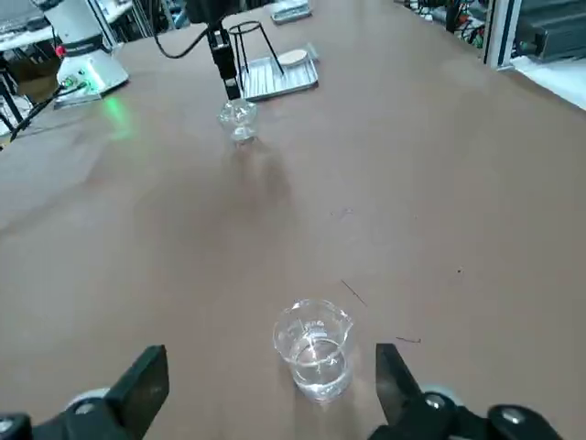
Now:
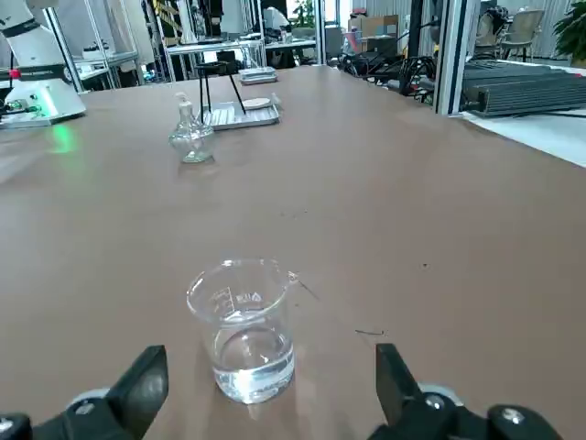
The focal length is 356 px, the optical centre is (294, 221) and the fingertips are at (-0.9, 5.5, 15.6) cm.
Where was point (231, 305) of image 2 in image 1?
[302, 330]
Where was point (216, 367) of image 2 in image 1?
[294, 371]
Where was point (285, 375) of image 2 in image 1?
[345, 378]
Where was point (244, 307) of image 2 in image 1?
[312, 330]
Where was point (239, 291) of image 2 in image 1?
[307, 319]
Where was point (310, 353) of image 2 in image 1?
[363, 357]
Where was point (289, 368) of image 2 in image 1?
[348, 372]
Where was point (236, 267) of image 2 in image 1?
[304, 307]
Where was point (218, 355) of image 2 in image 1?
[295, 362]
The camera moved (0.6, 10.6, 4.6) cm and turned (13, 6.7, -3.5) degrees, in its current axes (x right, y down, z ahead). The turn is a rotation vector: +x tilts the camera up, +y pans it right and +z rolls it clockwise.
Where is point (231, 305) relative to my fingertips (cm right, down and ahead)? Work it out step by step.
In image 1: (302, 330)
Lens distortion: small
Without the rotation = (302, 330) rotated by (-13, -6.7, 3.5) degrees = (249, 427)
Parallax in y = 427 - 305 = 122 px
Pixels from centre = 427 - 221 = 206 px
Depth = (focal length · move down - pixels from centre · move ahead) / parallax = (356 · 10.6 - 206 · 4.6) / 122 = (3773.6 - 947.6) / 122 = 2826 / 122 = 23.2 cm
Right of the camera = (x - centre x) · depth / focal length = (231 - 294) · 23.2 / 356 = -4.1 cm
Down from the camera = (y - centre y) · depth / focal length = (305 - 221) · 23.2 / 356 = 5.5 cm
Offset = (right, down, depth) - fingertips = (-4.1, 5.5, 23.2) - (-0.9, 5.5, 15.6) = (-3.2, 0.0, 7.6) cm
Would closing now pinch that exact spot? no
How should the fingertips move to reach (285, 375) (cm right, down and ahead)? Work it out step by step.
In image 1: (345, 378)
Lens distortion: small
Without the rotation = (345, 378) rotated by (-13, -6.7, 3.5) degrees = (293, 487)
Parallax in y = 487 - 375 = 112 px
Pixels from centre = 487 - 221 = 266 px
Depth = (focal length · move down - pixels from centre · move ahead) / parallax = (356 · 10.6 - 266 · 4.6) / 112 = (3773.6 - 1223.6) / 112 = 2550 / 112 = 22.8 cm
Right of the camera = (x - centre x) · depth / focal length = (285 - 294) · 22.8 / 356 = -0.6 cm
Down from the camera = (y - centre y) · depth / focal length = (375 - 221) · 22.8 / 356 = 9.9 cm
Offset = (right, down, depth) - fingertips = (-0.6, 9.9, 22.8) - (-0.9, 5.5, 15.6) = (0.3, 4.4, 7.2) cm
Would closing now pinch that exact spot? no
